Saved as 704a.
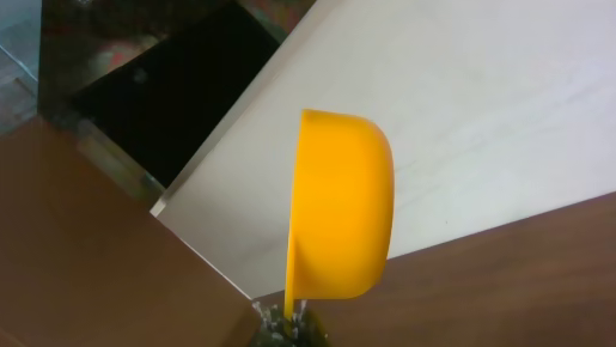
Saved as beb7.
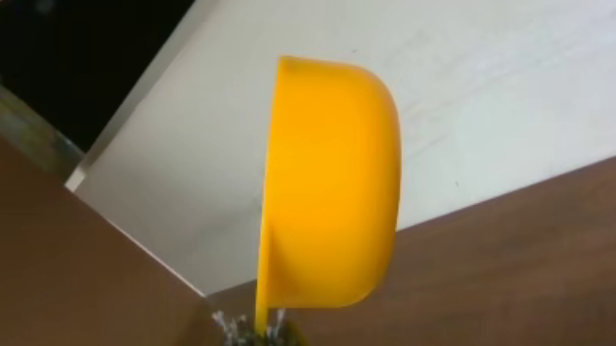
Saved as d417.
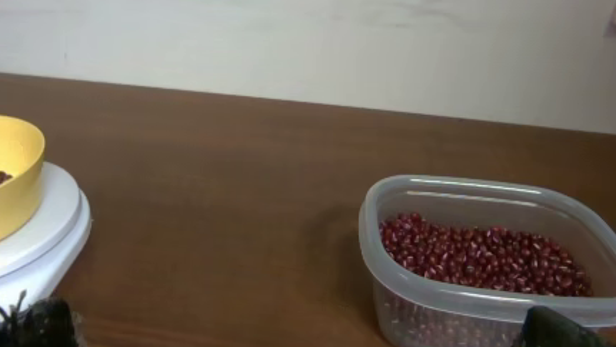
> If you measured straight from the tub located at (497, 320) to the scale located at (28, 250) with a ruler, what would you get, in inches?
11 inches
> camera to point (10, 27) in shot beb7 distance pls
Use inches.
38 inches
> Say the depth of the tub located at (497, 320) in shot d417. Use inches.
10 inches
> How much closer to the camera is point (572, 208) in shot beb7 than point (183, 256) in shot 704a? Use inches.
22 inches
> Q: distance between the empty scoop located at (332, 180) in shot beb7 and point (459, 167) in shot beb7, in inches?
20 inches
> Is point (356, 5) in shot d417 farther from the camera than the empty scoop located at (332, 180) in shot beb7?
Yes
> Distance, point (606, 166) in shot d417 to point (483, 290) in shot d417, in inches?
16 inches
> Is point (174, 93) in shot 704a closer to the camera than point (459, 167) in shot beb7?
No
